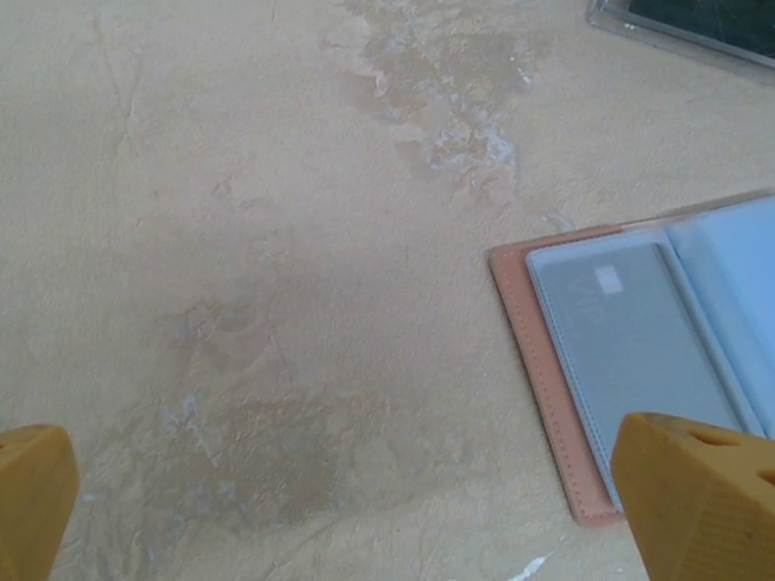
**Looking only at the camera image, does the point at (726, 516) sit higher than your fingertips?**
No.

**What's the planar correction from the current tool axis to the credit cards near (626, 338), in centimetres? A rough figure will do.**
11cm right, then 5cm down.

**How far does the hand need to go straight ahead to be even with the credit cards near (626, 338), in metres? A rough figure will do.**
0.10m.

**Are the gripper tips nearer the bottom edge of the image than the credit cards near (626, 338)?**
Yes.

